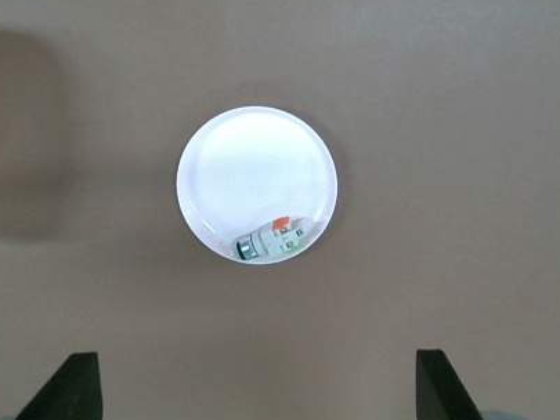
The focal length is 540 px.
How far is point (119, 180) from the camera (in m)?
0.638
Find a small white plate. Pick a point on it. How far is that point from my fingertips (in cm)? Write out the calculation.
Where the fingertips would meet: at (258, 360), depth ≈ 16.4 cm
Small white plate: at (255, 166), depth ≈ 62.0 cm
Forward = object depth - fingertip depth = 62.0 - 16.4 = 45.6 cm
Right of the fingertips ≈ -3.4 cm
Down from the fingertips ≈ -5.8 cm
Straight-line distance = sqrt(forward^2 + right^2 + down^2) = sqrt(45.6^2 + (-3.4)^2 + (-5.8)^2) = 46.1 cm
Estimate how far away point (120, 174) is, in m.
0.636
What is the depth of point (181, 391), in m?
0.680
